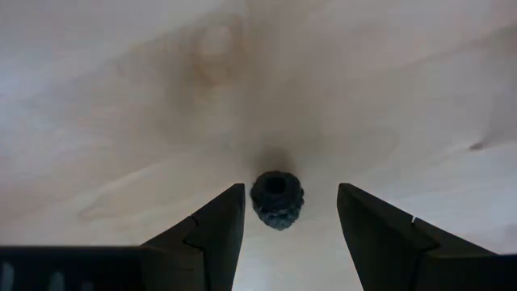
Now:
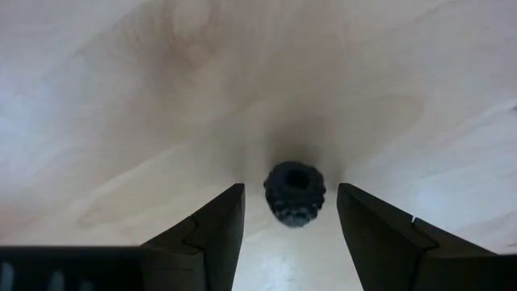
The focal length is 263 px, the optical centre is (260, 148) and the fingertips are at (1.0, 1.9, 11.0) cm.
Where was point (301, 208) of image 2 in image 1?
[287, 211]
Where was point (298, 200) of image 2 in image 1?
[281, 204]
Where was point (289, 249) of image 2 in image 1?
[271, 250]
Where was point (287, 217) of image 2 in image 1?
[271, 219]
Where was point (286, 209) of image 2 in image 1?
[270, 213]
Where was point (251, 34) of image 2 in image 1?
[264, 64]
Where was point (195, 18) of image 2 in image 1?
[218, 46]
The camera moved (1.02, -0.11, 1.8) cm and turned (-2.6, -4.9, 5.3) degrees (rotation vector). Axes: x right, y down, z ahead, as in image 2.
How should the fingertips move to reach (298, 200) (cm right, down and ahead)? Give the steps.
Match in image 1: (281, 204)
Lens distortion: small
Corrected for the turn = (281, 204) rotated by (2.6, 4.9, -5.3) degrees = (308, 189)
Shift in y = 189 − 200 = -11 px
Pixels from centre = 189 − 148 = 41 px
Depth = (focal length × move down − pixels from centre × move ahead) ÷ shift = (263 × (-0.11) − 41 × 1.8) ÷ (-11) = (-28.93 − 73.8) ÷ (-11) = -102.73 ÷ (-11) = 9.3 cm
Right of the camera = (x − centre x) × depth ÷ focal length = (298 − 260) × 9.3 ÷ 263 = 1.3 cm
Down from the camera = (y − centre y) × depth ÷ focal length = (200 − 148) × 9.3 ÷ 263 = 1.8 cm
Offset = (right, down, depth) − fingertips = (1.3, 1.8, 9.3) − (1.0, 1.9, 11.0) = (0.3, -0.1, -1.7) cm
Between the fingers? yes
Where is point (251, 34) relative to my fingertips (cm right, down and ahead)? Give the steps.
Match in image 1: (264, 64)
Lens distortion: small
Corrected for the turn = (264, 64) rotated by (2.6, 4.9, -5.3) degrees = (278, 49)
Shift in x = 278 − 251 = 27 px
Pixels from centre = 278 − 260 = 18 px
Depth = (focal length × move right − pixels from centre × move ahead) ÷ shift = (263 × 1.02 − 18 × 1.8) ÷ 27 = (268.26 − 32.4) ÷ 27 = 235.86 ÷ 27 = 8.7 cm
Right of the camera = (x − centre x) × depth ÷ focal length = (251 − 260) × 8.7 ÷ 263 = -0.3 cm
Down from the camera = (y − centre y) × depth ÷ focal length = (34 − 148) × 8.7 ÷ 263 = -3.8 cm
Offset = (right, down, depth) − fingertips = (-0.3, -3.8, 8.7) − (1.0, 1.9, 11.0) = (-1.3, -5.7, -2.3) cm
Between the fingers? no
